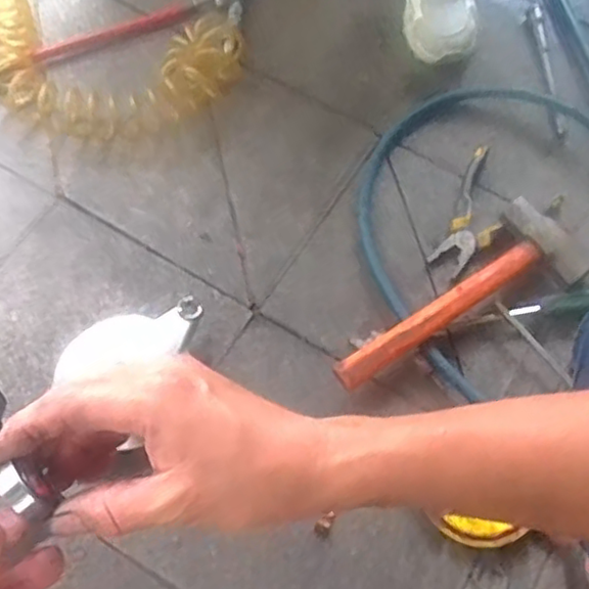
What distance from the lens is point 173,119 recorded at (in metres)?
0.895

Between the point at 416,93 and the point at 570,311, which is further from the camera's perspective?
the point at 416,93

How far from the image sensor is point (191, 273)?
32.25 inches

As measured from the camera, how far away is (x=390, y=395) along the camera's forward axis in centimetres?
76.5

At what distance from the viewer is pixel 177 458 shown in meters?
0.295

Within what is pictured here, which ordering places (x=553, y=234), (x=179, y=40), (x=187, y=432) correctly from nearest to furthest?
(x=187, y=432) < (x=553, y=234) < (x=179, y=40)

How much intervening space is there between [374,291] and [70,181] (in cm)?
40.7

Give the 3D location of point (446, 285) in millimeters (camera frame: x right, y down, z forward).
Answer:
(178, -10, 807)

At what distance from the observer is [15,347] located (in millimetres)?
773

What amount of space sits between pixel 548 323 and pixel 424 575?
315 millimetres

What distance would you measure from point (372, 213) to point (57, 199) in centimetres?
39.2

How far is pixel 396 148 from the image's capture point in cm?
89.7

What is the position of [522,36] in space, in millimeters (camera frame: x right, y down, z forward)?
(303, -343, 929)

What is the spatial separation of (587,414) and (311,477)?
5.14 inches

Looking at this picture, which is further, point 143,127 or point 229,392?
point 143,127

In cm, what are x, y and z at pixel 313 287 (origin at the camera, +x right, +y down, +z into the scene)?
(2.2, -0.8, 81.6)

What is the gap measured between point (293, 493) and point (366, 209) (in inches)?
23.20

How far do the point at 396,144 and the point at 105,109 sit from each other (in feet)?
1.215

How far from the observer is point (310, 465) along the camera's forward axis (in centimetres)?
30.1

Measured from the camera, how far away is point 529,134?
89.5cm

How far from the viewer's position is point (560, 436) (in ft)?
1.015

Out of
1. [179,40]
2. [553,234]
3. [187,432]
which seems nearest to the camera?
[187,432]

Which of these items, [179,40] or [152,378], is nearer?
[152,378]
